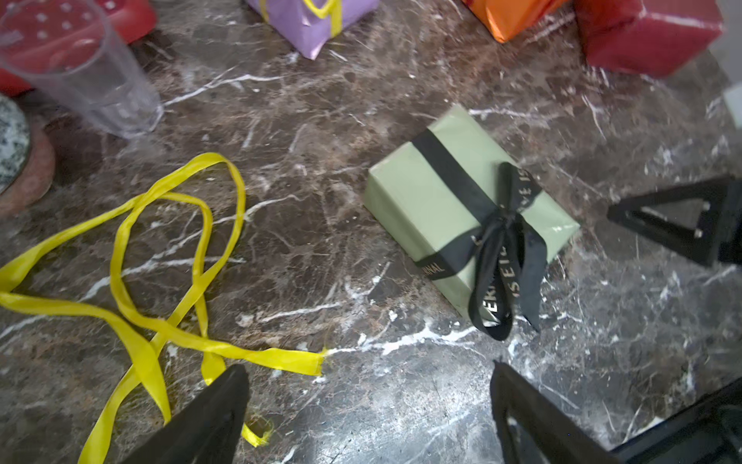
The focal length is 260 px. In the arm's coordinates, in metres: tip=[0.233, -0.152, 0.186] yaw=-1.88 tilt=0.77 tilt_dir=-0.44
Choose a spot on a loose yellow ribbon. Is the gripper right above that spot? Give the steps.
Loose yellow ribbon: at (276, 356)
Going straight down, the gripper lands at: (346, 338)
Error right in the image ≈ -0.067 m
Error up in the image ≈ -0.014 m
Image right, in the arm's axes = (cos(yaw), sin(yaw)) = (cos(-1.88), sin(-1.88)) = (-0.304, -0.953)
Image up, in the arm's axes = (-sin(yaw), cos(yaw)) = (0.953, -0.304)
Move = error right * image right + error up * image up = -0.067 * (-0.304, -0.953) + (-0.014) * (0.953, -0.304) = (0.007, 0.068) m
Target = tip + move = (0.233, -0.152) + (0.007, 0.068) = (0.240, -0.084) m
Length of the move = sqrt(0.007^2 + 0.068^2) = 0.068 m
Lined up (within 0.02 m)? 0.068 >= 0.02, so no
